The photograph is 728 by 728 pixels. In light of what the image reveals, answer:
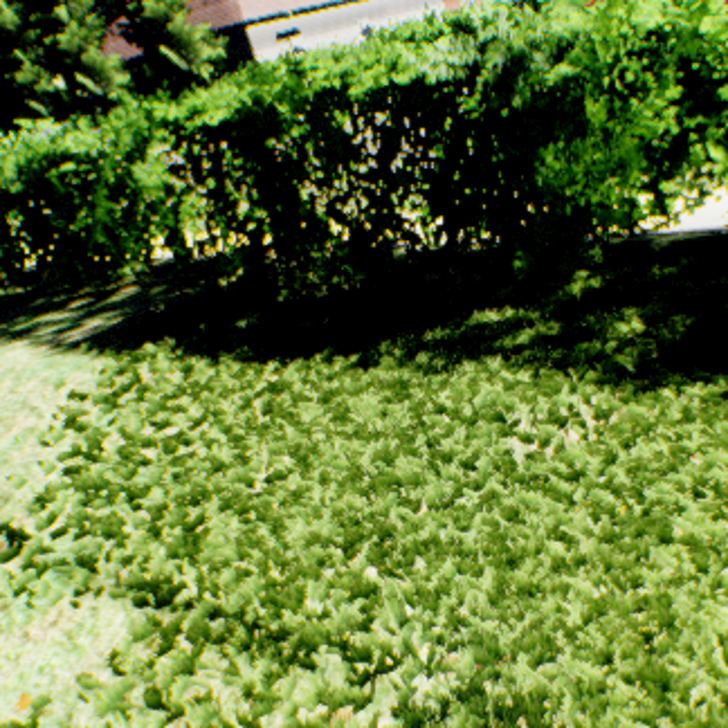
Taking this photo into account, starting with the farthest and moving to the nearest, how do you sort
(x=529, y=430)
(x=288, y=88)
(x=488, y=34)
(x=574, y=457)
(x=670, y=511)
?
(x=288, y=88), (x=488, y=34), (x=529, y=430), (x=574, y=457), (x=670, y=511)

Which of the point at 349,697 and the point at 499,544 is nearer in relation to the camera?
the point at 349,697

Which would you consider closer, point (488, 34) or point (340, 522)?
point (340, 522)

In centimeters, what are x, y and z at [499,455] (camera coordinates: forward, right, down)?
(359, 70, 48)

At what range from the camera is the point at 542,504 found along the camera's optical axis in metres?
3.08

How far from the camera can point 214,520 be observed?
3695 mm

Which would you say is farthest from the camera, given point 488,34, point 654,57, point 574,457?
point 488,34

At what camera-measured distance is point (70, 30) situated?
36015 millimetres

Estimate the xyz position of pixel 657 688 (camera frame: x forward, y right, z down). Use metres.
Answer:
(2.00, 0.91, 1.00)

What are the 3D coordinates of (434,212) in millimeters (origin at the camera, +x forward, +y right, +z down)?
(5883, 594, -1143)

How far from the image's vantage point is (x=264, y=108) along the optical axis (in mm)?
6693

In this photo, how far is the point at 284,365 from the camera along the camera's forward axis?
5.53 meters

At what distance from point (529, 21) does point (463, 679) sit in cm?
408

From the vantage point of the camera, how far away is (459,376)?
14.7 ft

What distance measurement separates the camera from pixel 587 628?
7.57 feet

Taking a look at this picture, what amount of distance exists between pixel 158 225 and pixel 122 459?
384 cm

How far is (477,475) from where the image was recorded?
3.37 m

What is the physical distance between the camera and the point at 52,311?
960cm

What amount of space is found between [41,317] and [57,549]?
235 inches

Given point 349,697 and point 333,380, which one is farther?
point 333,380

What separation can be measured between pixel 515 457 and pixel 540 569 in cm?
97

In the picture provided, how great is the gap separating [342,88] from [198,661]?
14.4 ft

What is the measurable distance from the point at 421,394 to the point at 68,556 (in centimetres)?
214
